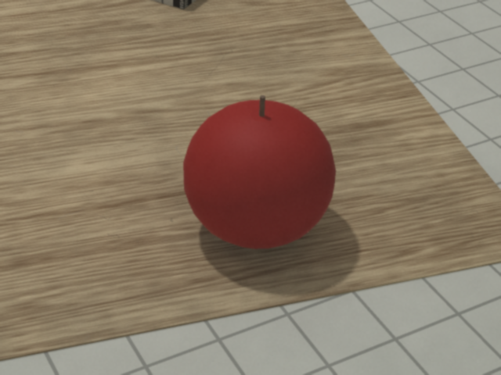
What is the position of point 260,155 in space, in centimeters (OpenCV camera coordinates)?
(0.4, -1.4, 44.6)

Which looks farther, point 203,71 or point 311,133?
point 203,71

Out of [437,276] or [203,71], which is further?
[203,71]

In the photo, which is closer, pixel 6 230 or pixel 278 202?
pixel 278 202

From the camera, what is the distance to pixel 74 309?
0.452 meters

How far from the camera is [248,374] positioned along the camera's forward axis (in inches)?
16.77

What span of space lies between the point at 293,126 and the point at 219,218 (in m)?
0.054

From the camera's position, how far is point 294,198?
0.450 metres

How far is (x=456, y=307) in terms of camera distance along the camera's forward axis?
46.2 cm

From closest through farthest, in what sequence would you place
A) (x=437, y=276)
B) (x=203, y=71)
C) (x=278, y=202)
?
(x=278, y=202) → (x=437, y=276) → (x=203, y=71)

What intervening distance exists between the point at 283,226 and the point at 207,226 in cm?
3.8

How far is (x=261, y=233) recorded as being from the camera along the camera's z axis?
458mm

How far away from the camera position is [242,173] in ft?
1.463

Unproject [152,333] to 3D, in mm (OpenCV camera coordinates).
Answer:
(-43, 65, 443)

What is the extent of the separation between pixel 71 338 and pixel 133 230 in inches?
3.05

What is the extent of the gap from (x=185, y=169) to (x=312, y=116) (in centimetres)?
13.6

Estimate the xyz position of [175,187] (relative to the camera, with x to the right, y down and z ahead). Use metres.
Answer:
(-0.039, 0.000, 0.527)

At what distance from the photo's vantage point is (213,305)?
457 millimetres

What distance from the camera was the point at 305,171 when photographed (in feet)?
1.481

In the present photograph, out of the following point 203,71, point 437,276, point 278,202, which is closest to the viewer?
point 278,202

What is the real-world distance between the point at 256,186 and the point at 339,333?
0.248 feet

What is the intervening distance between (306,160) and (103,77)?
0.204m

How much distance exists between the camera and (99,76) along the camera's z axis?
613 mm
